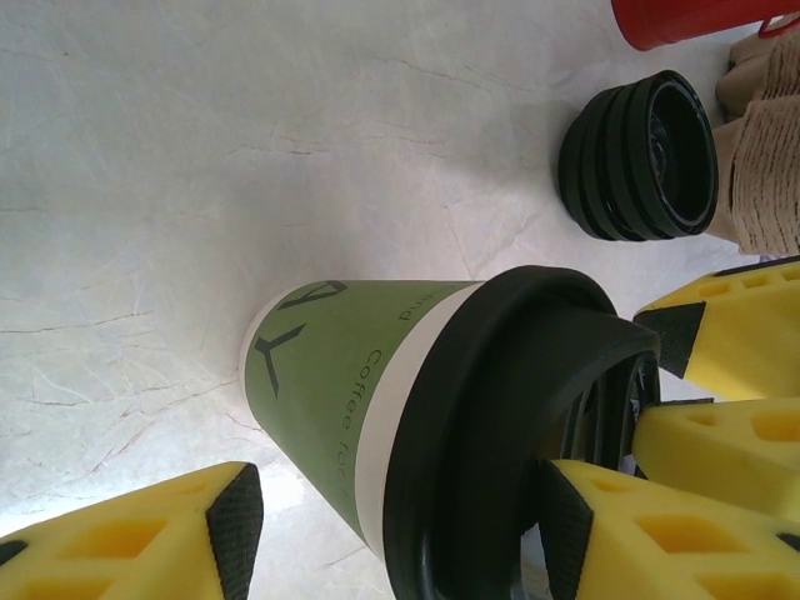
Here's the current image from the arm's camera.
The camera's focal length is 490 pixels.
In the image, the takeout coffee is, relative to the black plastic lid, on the left.
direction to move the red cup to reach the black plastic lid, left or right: left
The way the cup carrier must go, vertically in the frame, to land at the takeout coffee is down.
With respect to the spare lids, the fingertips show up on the left side of the frame.
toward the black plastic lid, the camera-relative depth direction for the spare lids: closer
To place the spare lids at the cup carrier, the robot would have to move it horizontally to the right in the image.
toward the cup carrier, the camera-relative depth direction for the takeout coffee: farther
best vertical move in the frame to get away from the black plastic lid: down
